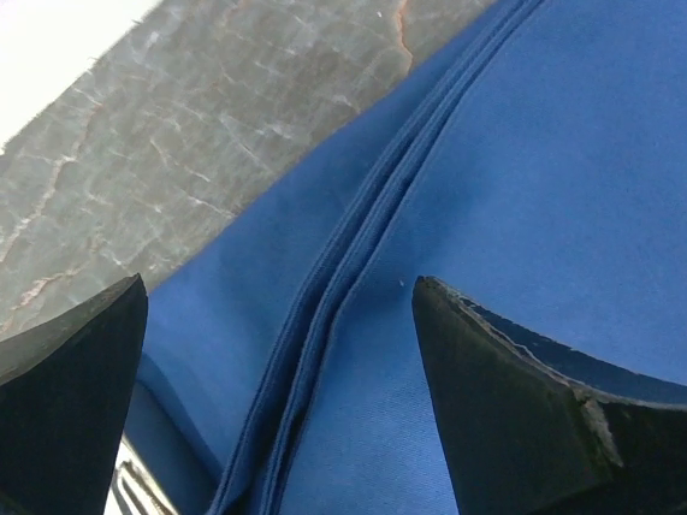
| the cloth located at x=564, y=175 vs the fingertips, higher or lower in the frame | higher |
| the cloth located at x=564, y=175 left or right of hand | right |
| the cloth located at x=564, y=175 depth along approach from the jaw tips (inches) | 1.7 |
